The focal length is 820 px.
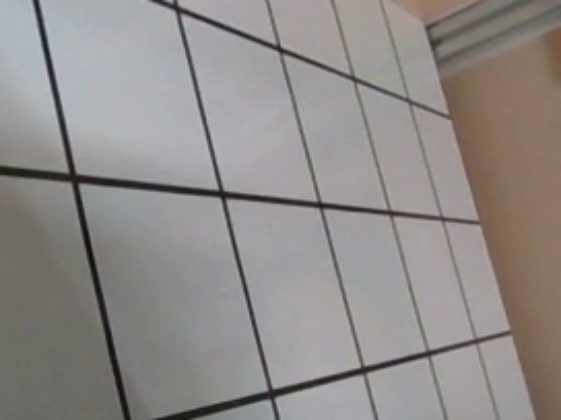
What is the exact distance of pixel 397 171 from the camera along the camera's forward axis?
1.995ft

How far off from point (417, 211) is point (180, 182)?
0.285 metres

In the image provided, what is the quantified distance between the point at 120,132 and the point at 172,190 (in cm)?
3.6

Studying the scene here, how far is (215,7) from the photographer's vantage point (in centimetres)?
45.7

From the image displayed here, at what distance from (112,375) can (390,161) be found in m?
0.349

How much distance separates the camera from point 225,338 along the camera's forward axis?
367 millimetres

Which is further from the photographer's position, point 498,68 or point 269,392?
point 498,68

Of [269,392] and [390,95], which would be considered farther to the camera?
[390,95]

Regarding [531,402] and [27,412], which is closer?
[27,412]

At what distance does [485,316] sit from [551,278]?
4.06 inches

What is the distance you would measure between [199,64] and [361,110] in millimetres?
191

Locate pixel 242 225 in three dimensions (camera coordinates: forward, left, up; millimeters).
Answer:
(409, 19, -8)

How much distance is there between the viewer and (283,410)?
38.7 centimetres

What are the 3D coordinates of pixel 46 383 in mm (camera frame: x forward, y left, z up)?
(272, 80, -60)

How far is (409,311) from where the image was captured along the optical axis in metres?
0.548

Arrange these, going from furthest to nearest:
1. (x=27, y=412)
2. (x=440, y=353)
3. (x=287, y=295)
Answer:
(x=440, y=353) > (x=287, y=295) > (x=27, y=412)

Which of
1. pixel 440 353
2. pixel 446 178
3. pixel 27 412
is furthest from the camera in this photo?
pixel 446 178

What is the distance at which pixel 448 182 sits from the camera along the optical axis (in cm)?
70.2

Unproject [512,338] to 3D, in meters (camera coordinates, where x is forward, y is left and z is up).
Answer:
(0.713, -0.201, -0.113)

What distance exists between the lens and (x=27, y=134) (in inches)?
12.03

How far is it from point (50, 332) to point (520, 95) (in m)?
0.593

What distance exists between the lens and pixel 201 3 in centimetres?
44.6

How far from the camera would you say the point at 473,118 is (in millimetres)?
791
